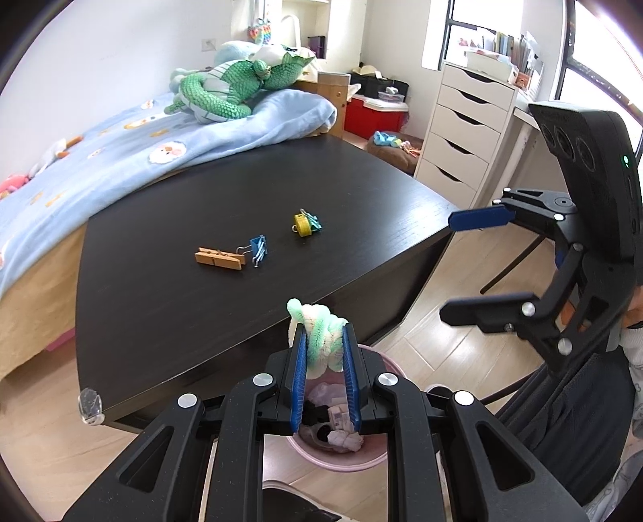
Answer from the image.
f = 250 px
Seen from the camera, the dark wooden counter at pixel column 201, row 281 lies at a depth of 24.2 cm.
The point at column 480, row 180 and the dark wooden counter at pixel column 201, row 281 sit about 108.5 cm from each other.
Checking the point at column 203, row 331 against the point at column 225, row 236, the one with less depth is the point at column 203, row 331.
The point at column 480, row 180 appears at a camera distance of 85.7 cm.
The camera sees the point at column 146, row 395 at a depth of 16.1 cm.
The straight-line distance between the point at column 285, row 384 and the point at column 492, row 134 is 108.8 cm.
